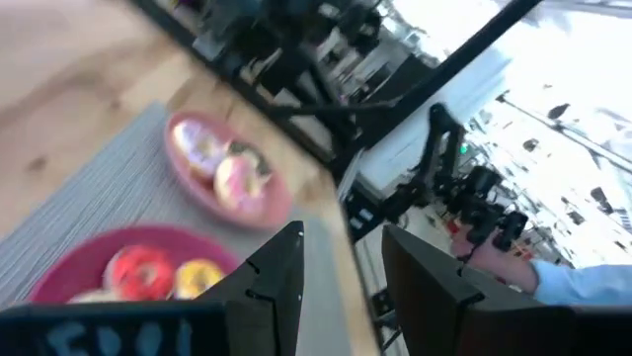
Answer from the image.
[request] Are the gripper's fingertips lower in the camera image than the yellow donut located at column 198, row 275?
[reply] No.
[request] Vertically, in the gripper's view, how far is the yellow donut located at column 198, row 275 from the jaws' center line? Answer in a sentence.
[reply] In the end effector frame, the vertical misalignment between the approach axis and the yellow donut located at column 198, row 275 is 4.6 in down.
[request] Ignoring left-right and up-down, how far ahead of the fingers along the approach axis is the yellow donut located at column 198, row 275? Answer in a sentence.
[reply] To be level with the yellow donut located at column 198, row 275, the gripper must still advance 5.3 in.
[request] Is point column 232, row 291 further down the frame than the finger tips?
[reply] Yes.
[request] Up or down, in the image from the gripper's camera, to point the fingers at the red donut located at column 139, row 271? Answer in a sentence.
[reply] In image space, the end effector points at the red donut located at column 139, row 271 after moving down.
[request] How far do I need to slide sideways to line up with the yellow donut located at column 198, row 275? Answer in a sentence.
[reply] The off-center distance of the yellow donut located at column 198, row 275 from the gripper centerline is 4.5 in to the left.
